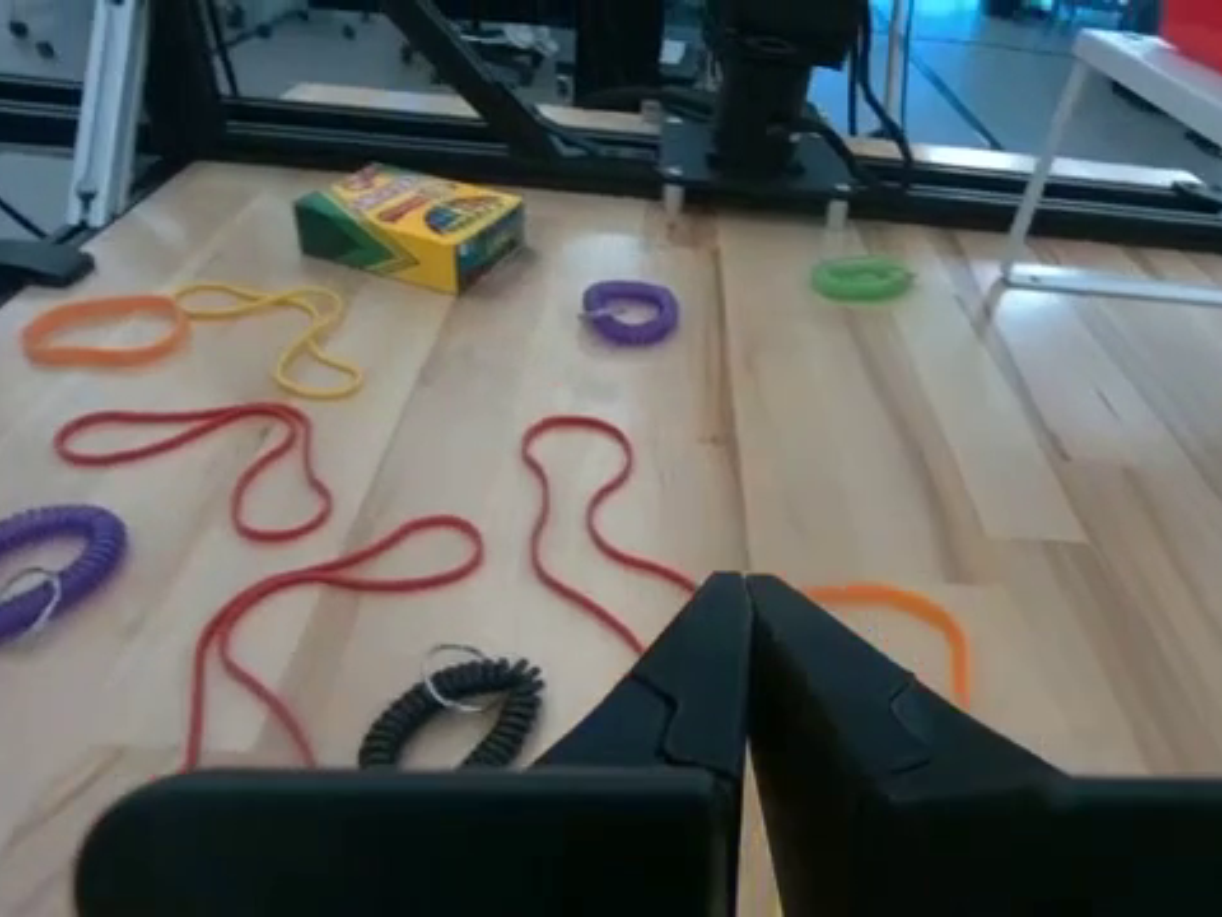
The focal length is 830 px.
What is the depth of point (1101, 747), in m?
0.24
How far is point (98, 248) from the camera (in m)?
0.42
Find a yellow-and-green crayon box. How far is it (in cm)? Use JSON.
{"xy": [416, 227], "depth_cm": 41.4}
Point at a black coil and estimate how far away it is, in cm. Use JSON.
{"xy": [490, 676], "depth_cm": 23.2}
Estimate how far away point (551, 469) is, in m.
0.32
